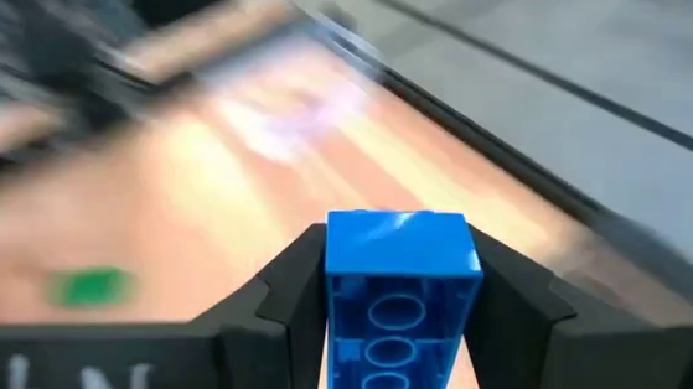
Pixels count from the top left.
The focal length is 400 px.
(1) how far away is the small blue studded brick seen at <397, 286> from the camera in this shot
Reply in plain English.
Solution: 0.09 meters, roughly.
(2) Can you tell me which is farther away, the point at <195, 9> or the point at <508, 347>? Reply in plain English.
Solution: The point at <195, 9> is further.
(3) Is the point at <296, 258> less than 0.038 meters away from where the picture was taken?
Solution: No
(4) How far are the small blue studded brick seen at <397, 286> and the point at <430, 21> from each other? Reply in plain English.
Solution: I'd say 2.48 meters.
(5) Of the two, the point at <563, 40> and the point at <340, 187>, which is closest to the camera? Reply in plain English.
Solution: The point at <340, 187>, I think.
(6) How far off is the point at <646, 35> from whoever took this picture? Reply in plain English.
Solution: 2.00 meters, roughly.
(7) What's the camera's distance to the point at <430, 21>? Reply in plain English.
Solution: It's about 2.29 meters away.
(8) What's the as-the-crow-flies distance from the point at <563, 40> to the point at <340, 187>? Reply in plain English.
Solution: 2.10 meters
